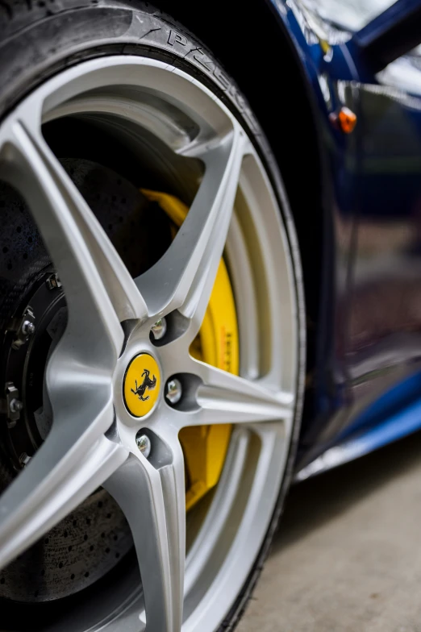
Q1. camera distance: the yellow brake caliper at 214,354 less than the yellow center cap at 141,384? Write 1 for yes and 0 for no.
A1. 0

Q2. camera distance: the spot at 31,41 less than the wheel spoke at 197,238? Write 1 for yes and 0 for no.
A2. 1

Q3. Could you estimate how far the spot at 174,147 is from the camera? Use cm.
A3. 87.8 centimetres

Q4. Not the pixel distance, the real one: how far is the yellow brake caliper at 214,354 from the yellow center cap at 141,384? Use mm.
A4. 150 millimetres

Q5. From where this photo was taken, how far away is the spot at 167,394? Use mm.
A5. 857 millimetres

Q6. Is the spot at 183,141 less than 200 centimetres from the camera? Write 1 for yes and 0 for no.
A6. 1

